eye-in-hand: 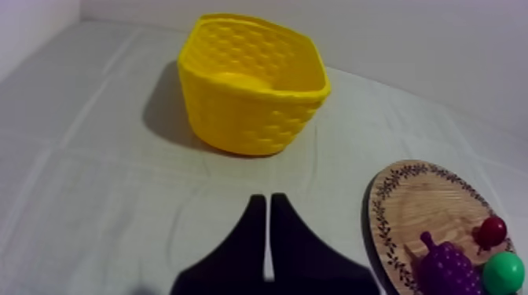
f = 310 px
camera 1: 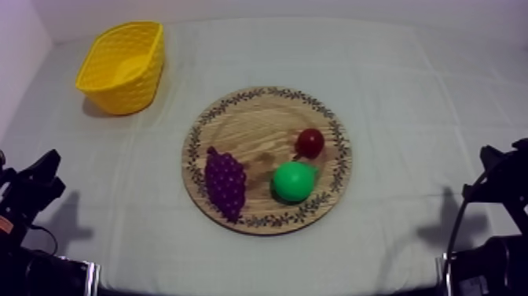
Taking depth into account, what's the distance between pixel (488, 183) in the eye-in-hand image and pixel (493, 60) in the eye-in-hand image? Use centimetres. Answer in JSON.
{"value_cm": 36.1}

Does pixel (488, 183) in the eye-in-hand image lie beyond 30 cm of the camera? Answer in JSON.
{"value": true}

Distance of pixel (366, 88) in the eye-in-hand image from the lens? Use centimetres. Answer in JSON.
{"value_cm": 66.9}

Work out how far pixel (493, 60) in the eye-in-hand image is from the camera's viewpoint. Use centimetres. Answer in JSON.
{"value_cm": 62.9}

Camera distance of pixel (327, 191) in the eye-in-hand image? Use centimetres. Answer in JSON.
{"value_cm": 40.4}

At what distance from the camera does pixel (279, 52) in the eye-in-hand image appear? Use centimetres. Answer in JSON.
{"value_cm": 51.5}

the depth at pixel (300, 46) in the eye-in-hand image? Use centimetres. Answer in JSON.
{"value_cm": 49.1}

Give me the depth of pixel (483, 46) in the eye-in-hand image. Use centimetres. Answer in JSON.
{"value_cm": 61.0}

